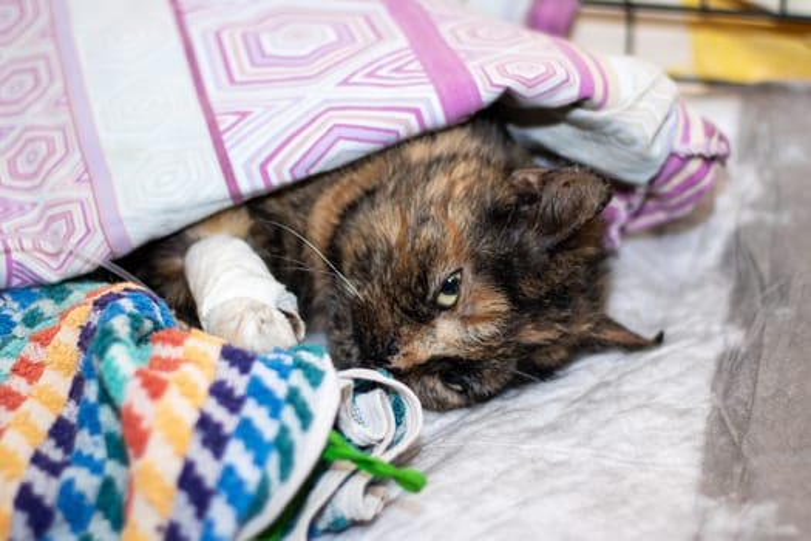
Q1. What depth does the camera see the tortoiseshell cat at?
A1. around 56.5 centimetres

